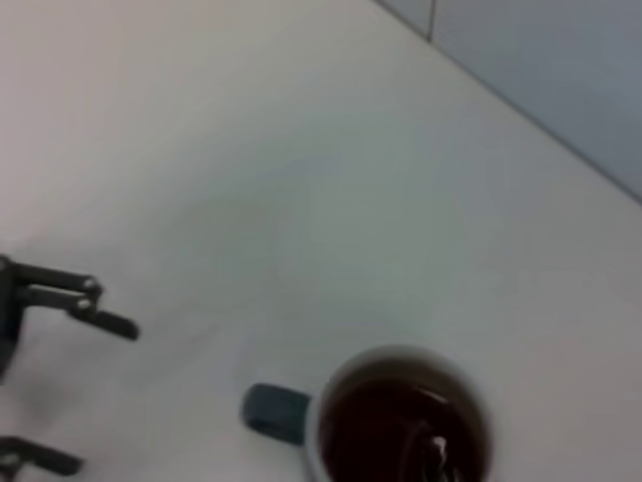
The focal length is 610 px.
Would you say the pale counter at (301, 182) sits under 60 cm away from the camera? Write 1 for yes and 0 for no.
1

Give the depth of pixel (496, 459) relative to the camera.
32.2 cm.

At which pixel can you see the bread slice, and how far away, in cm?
No bread slice in this image.

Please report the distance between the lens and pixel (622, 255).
37.5 cm.

